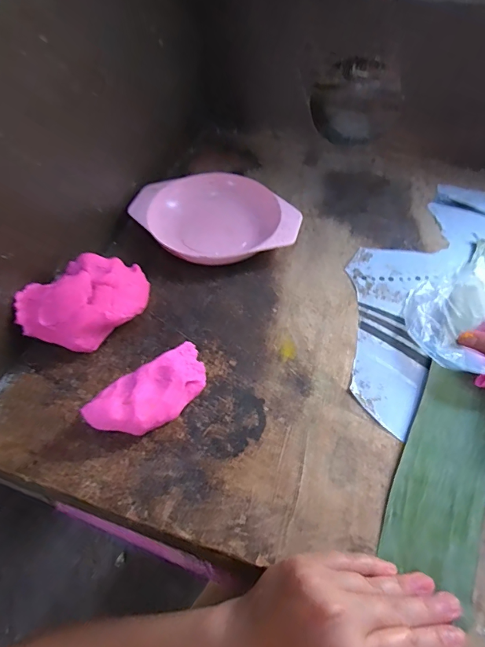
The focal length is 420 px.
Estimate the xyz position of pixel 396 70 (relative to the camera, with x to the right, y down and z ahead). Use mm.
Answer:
(203, -333, 549)

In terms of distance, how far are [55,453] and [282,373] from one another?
19.5 cm

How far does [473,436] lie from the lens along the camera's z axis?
0.328 meters

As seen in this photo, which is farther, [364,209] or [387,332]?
[364,209]

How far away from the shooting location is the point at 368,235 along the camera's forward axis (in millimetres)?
485

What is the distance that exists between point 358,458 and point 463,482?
75 millimetres

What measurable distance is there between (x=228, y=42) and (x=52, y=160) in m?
0.359

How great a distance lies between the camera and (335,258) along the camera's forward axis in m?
0.463

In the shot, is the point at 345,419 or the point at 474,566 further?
the point at 345,419

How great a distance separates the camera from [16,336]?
0.363 metres

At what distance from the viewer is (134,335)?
398mm

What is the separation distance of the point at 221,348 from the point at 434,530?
21.8cm

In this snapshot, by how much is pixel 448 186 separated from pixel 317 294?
0.855 ft

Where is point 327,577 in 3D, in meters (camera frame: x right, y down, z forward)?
(0.049, 0.147, 0.242)

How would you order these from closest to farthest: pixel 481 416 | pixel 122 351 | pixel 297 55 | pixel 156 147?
pixel 481 416 < pixel 122 351 < pixel 156 147 < pixel 297 55

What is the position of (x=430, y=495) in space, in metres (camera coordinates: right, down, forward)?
(0.136, 0.124, 0.301)

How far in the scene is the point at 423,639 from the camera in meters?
0.234

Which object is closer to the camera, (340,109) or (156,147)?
(156,147)

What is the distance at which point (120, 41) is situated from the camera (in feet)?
1.347

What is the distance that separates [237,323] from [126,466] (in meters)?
0.164

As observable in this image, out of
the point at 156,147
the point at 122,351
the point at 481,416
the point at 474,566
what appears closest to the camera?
the point at 474,566

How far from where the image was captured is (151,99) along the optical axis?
1.565 ft

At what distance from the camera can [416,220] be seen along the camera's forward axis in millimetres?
498
